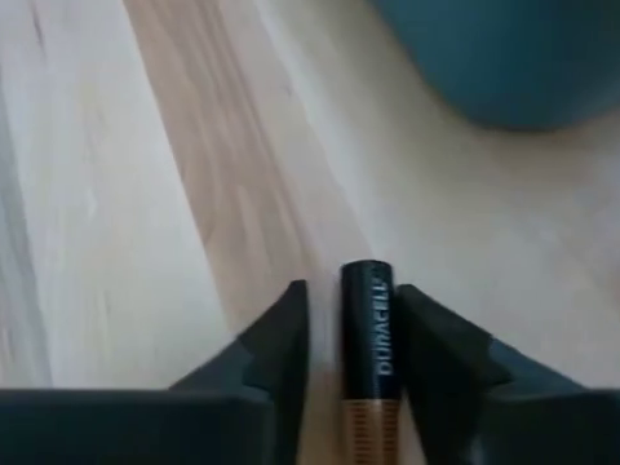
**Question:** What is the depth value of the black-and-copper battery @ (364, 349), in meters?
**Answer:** 0.082 m

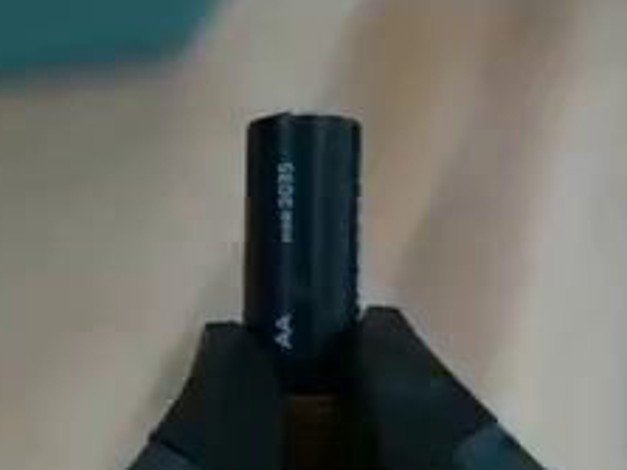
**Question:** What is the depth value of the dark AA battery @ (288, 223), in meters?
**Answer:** 0.105 m

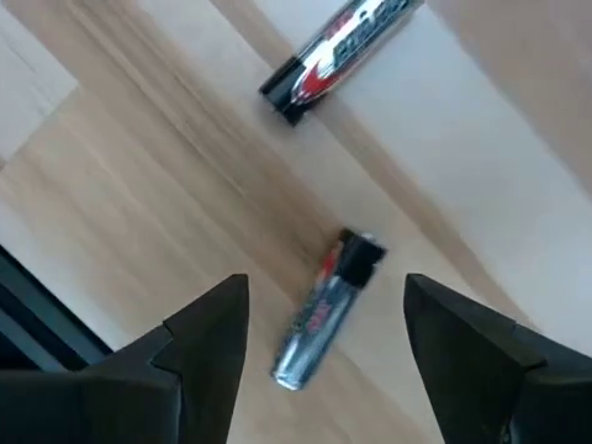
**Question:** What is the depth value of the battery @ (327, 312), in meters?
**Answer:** 0.117 m

